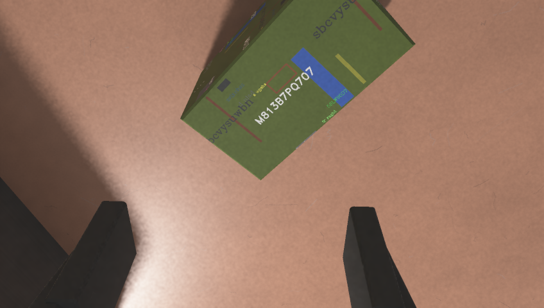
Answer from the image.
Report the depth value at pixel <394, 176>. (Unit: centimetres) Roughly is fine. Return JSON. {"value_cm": 20}
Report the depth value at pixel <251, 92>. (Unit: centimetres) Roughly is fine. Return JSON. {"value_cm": 13}
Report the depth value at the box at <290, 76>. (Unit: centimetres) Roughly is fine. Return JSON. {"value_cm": 13}
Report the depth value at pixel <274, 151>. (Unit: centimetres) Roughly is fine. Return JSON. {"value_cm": 15}
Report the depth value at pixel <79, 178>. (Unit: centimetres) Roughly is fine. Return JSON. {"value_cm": 21}
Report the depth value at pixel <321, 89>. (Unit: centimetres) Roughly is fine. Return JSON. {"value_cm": 13}
